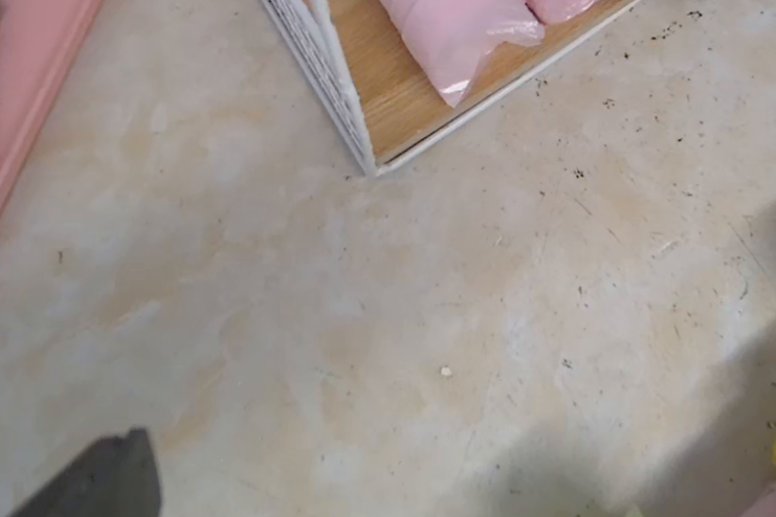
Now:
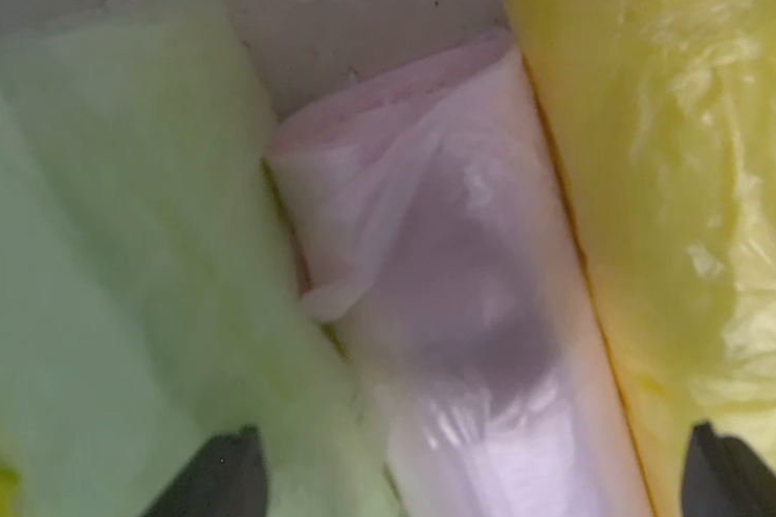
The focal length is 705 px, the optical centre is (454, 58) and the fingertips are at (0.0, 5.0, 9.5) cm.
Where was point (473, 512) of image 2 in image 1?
out of view
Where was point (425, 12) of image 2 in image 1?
[726, 486]
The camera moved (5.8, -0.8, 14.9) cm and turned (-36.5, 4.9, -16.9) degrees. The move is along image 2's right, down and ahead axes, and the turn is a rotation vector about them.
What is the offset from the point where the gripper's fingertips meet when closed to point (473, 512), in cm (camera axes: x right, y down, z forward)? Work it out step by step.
Match in image 1: out of view, so can't triangulate
Depth by eye ≈ 11.8 cm
Right of the camera ≈ 0.3 cm
Down from the camera ≈ 7.1 cm
Offset = (right, down, depth) - fingertips = (0.3, 7.1, 11.8) - (0.0, 5.0, 9.5) = (0.3, 2.1, 2.3) cm
Would the fingertips close on that exact spot? no
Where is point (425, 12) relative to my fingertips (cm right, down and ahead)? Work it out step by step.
Match in image 1: (726, 486)
Lens distortion: small, but non-square pixels can throw off triangulation
Depth by eye ≈ 14.0 cm
Right of the camera = (x - centre x) · depth / focal length = (425 - 454) · 14.0 / 705 = -0.6 cm
Down from the camera = (y - centre y) · depth / focal length = (12 - 58) · 14.0 / 705 = -0.9 cm
Offset = (right, down, depth) - fingertips = (-0.6, -0.9, 14.0) - (0.0, 5.0, 9.5) = (-0.6, -5.9, 4.5) cm
Would the fingertips close on that exact spot? no
